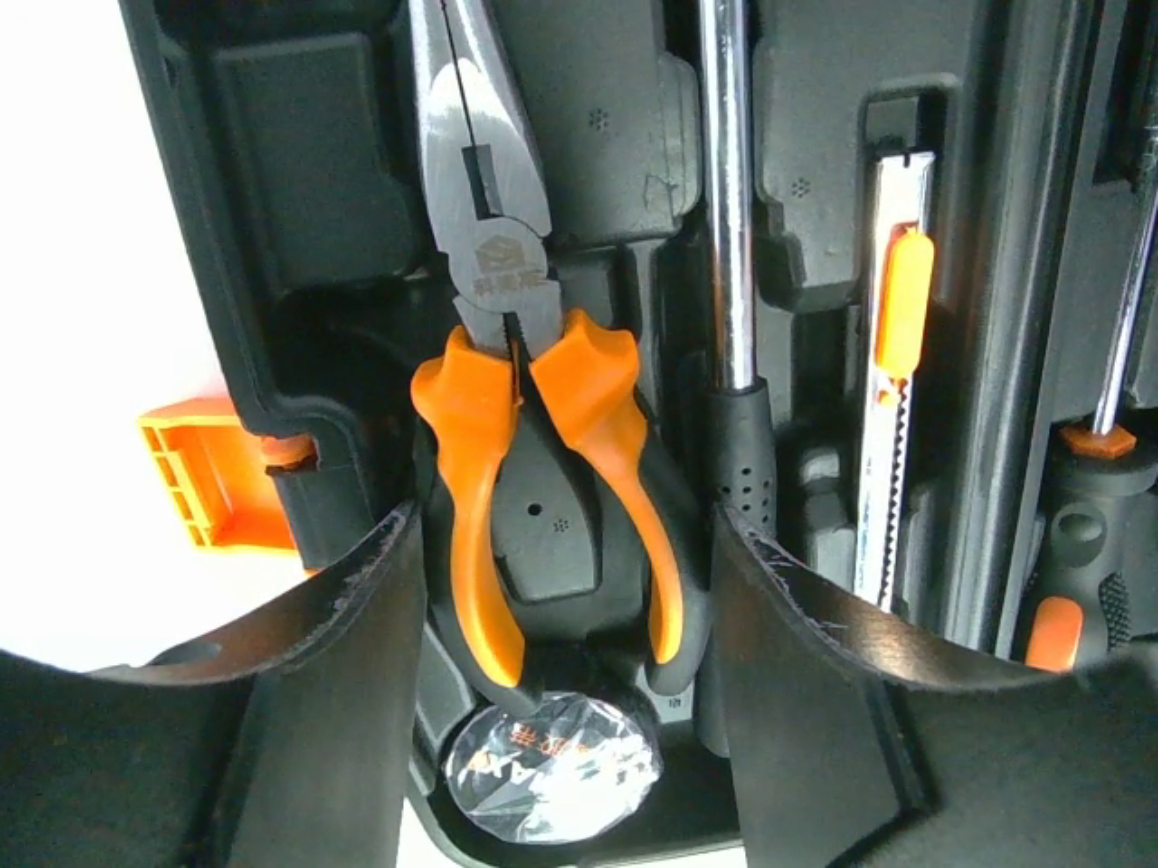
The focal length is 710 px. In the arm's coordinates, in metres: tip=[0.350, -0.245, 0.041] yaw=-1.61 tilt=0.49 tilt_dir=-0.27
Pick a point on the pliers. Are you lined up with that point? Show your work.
Pliers: pixel (474, 451)
Where the gripper would land: (570, 497)
Gap right in the picture: about -0.020 m
Gap up in the picture: about 0.021 m
Picture right, in the arm's axes = (cos(yaw), sin(yaw)) = (cos(-1.61), sin(-1.61)) = (-0.039, -0.999)
Picture up, in the arm's axes = (-sin(yaw), cos(yaw)) = (0.999, -0.039)
Move = gap right * picture right + gap up * picture up = -0.020 * (-0.039, -0.999) + 0.021 * (0.999, -0.039) = (0.022, 0.019) m
Goal = tip + move = (0.350, -0.245) + (0.022, 0.019) = (0.372, -0.226) m
Length of the move = sqrt(0.022^2 + 0.019^2) = 0.029 m
Lined up (within 0.02 m)? 0.029 >= 0.02, so no
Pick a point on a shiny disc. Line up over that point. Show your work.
Shiny disc: pixel (552, 769)
Where the gripper would land: (570, 497)
Gap right in the picture: about -0.007 m
Gap up in the picture: about -0.075 m
Picture right, in the arm's axes = (cos(yaw), sin(yaw)) = (cos(-1.61), sin(-1.61)) = (-0.039, -0.999)
Picture up, in the arm's axes = (-sin(yaw), cos(yaw)) = (0.999, -0.039)
Move = gap right * picture right + gap up * picture up = -0.007 * (-0.039, -0.999) + (-0.075) * (0.999, -0.039) = (-0.075, 0.010) m
Goal = tip + move = (0.350, -0.245) + (-0.075, 0.010) = (0.275, -0.235) m
Length of the move = sqrt((-0.075)^2 + 0.010^2) = 0.076 m
Lined up already (within 0.02 m)? 0.076 >= 0.02, so no
